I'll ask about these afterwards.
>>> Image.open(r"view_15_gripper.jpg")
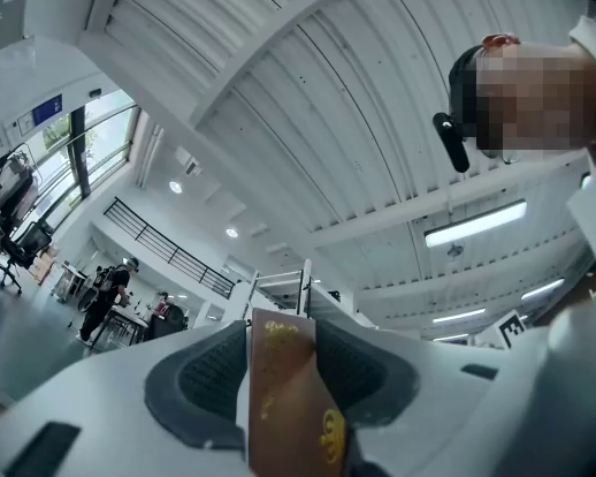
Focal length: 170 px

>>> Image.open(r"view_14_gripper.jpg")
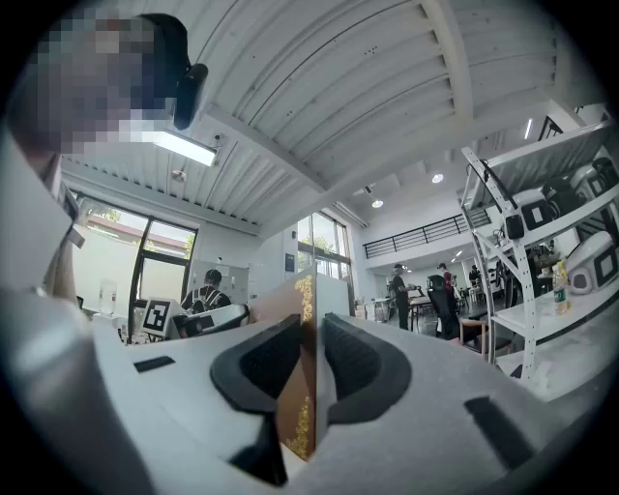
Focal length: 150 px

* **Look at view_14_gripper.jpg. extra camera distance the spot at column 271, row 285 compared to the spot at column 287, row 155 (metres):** 1.68
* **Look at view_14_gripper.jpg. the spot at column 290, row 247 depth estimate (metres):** 3.95
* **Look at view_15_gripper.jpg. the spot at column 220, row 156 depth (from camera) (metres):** 1.52
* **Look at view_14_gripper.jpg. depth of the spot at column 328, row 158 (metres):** 1.69
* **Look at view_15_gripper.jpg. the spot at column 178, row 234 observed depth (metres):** 6.20
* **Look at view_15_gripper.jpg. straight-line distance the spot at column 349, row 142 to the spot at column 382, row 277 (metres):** 2.55
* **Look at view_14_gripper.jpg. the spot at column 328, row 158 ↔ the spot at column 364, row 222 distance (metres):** 6.53
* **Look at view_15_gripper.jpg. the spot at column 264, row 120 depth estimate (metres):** 1.40
